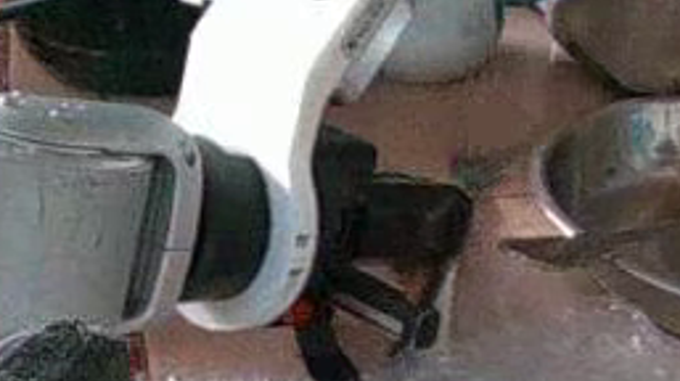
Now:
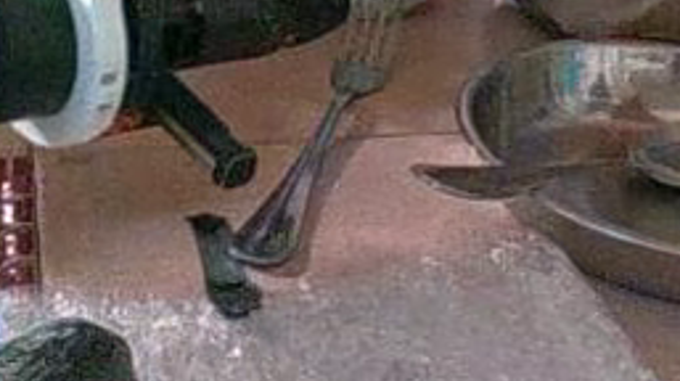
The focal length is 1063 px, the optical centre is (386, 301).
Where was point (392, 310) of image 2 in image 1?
[487, 380]
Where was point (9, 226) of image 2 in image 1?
hidden
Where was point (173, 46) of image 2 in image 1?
moved
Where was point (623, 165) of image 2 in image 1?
out of view
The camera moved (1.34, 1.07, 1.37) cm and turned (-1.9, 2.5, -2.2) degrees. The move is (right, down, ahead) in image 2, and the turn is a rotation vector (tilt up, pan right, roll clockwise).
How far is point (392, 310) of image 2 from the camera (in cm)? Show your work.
Match in image 1: (487, 380)
Lens distortion: small
With the camera's turn undone = (487, 380) rotated by (1.9, -2.5, 2.2) degrees = (438, 347)
Disparity in x = 438 - 392 = 46 px
Pixels from centre = 438 - 386 = 52 px
Depth = (focal length * move right - pixels from centre * move ahead) / disparity = (1063 * 1.34 - 52 * 1.37) / 46 = (1424.42 - 71.24) / 46 = 1353.18 / 46 = 29.4 cm
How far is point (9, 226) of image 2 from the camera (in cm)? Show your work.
Match in image 1: hidden, so can't triangulate
Depth ~ 34.7 cm
